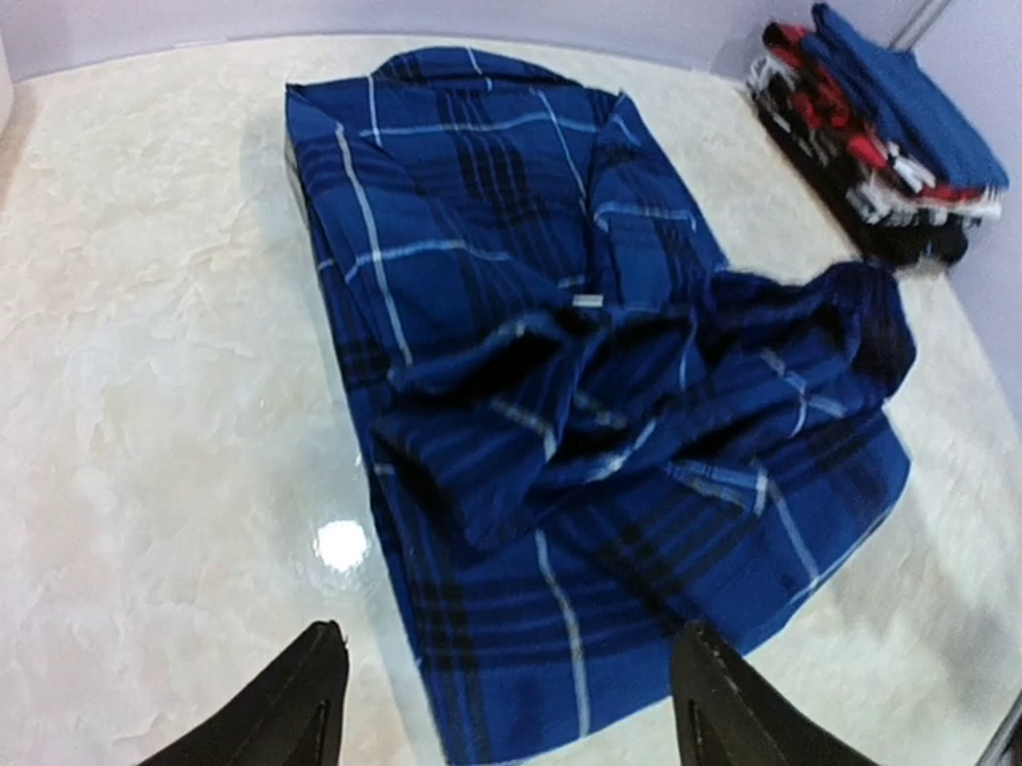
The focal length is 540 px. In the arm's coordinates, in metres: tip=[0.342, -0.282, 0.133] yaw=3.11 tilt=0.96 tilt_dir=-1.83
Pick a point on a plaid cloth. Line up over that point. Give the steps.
Plaid cloth: at (626, 438)
Where the gripper would land: (420, 645)
Offset right in the image ≈ 0.055 m
Offset up in the image ≈ 0.068 m
Image right, in the arm's axes = (cos(yaw), sin(yaw)) = (cos(3.11), sin(3.11)) = (-1.000, 0.032)
Image up, in the arm's axes = (-sin(yaw), cos(yaw)) = (-0.032, -1.000)
Move = offset right * image right + offset up * image up = 0.055 * (-1.000, 0.032) + 0.068 * (-0.032, -1.000) = (-0.057, -0.066) m
Target = tip + move = (0.342, -0.282) + (-0.057, -0.066) = (0.285, -0.348) m
Length of the move = sqrt((-0.057)^2 + (-0.066)^2) = 0.087 m
Lined up already (within 0.02 m)? 0.087 >= 0.02, so no
